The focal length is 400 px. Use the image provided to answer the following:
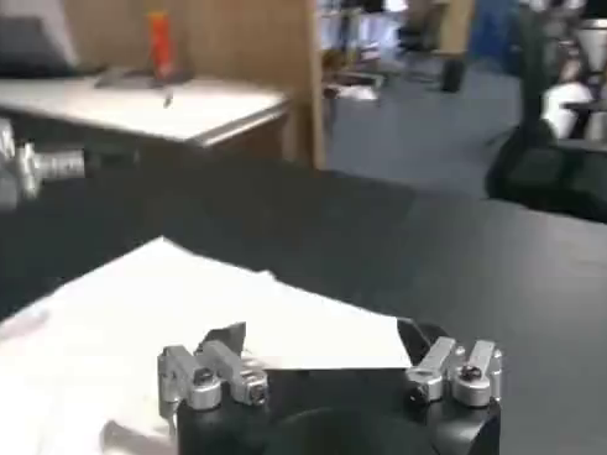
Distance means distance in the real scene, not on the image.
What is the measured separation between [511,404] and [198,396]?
250 mm

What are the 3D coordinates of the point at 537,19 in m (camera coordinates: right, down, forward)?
(0.831, -0.740, 1.426)

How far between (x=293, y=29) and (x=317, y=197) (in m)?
1.048

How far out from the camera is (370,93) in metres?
4.495

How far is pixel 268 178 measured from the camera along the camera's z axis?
0.648 m

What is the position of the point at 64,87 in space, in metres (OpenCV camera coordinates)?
(-0.838, -0.492, 1.409)

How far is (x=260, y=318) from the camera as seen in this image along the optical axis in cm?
35.6

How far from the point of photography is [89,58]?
6.157ft

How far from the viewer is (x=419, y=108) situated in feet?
14.006

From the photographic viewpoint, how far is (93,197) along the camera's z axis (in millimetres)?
590

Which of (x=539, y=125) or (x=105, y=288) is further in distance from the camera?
(x=539, y=125)

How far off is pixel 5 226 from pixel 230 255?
1.035 feet

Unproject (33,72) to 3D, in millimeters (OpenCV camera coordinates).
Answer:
(-1008, -579, 1498)

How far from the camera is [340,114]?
409.5cm

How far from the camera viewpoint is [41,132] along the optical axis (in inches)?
34.30

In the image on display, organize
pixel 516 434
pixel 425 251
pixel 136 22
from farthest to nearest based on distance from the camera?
1. pixel 136 22
2. pixel 425 251
3. pixel 516 434

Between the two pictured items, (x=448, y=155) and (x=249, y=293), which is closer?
(x=249, y=293)

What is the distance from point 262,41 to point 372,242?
1243 mm

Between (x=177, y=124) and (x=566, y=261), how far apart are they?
852mm

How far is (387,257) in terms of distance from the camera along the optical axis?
1.460 ft

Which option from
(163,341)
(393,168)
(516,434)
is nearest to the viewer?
(516,434)

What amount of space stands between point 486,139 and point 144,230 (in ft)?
11.553

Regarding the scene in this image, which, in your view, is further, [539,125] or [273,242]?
[539,125]
